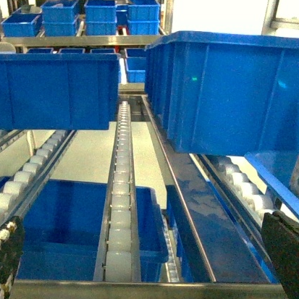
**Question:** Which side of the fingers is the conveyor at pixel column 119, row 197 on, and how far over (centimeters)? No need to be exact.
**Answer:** It's 1 cm left.

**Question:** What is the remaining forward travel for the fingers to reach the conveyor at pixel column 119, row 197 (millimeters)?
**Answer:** 222 mm along the approach axis.

